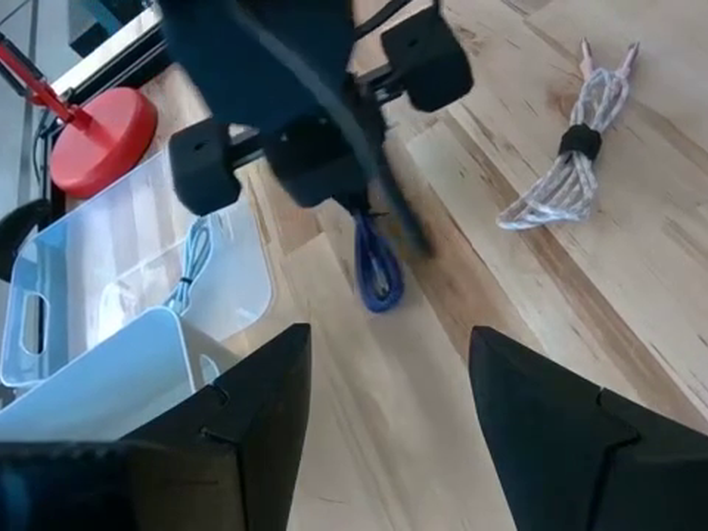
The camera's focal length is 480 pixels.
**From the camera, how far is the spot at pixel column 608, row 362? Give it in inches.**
About 10.0 in

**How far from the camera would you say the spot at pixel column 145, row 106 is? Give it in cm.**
About 56.9 cm

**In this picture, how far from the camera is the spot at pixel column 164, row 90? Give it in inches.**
About 23.7 in

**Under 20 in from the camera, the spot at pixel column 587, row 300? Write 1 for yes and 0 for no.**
1

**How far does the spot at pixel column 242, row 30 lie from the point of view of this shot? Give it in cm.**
About 16.3 cm

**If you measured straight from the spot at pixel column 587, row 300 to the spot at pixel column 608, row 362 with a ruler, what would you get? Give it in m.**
About 0.037 m

